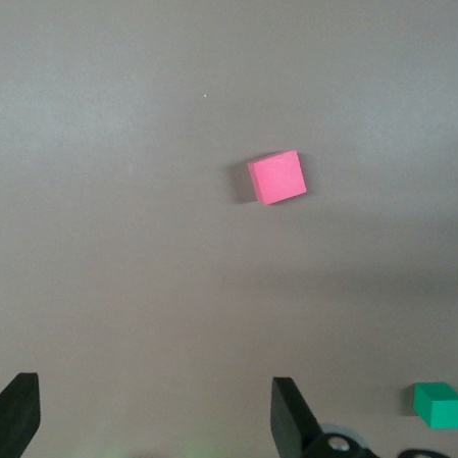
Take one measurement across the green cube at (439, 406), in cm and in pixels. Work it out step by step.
Actual size ≈ 6.9 cm
Opposite edges: (439, 383), (439, 427)
Size in the image = 427 − 383 = 44 px
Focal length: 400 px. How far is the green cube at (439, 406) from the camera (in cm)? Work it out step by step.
Distance = focal length × actual size ÷ size in the image = 400 × 6.9 ÷ 44 = 62.7 cm
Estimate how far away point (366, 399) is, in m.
0.662
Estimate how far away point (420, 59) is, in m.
0.541
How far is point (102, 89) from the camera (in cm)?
56.8
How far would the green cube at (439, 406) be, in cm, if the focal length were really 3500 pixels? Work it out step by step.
Distance = focal length × actual size ÷ size in the image = 3500 × 6.9 ÷ 44 = 548.9 cm
